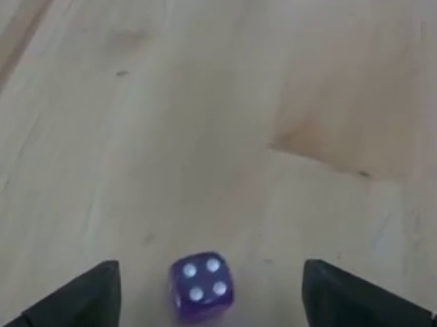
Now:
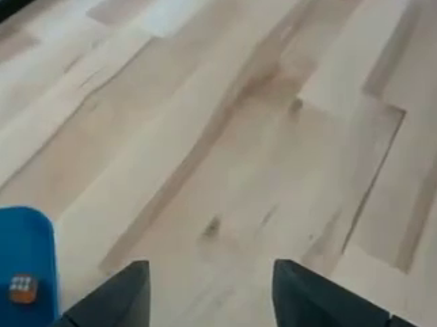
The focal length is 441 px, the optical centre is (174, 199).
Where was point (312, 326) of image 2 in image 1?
on the gripper
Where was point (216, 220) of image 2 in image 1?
out of view
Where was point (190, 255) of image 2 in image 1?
out of view
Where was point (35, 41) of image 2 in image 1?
out of view
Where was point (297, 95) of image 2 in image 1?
out of view
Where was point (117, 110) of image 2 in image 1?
out of view
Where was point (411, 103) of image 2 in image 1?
out of view
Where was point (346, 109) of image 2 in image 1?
out of view
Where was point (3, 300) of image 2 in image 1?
out of view
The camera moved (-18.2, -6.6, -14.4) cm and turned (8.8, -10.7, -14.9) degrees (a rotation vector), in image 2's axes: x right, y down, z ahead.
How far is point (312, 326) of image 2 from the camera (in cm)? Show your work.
Same point in image 1: it moves with the camera, so can't triangulate
Depth ≈ 8.3 cm
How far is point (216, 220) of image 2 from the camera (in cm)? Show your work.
Same point in image 1: out of view, so can't triangulate
Depth ≈ 30.7 cm
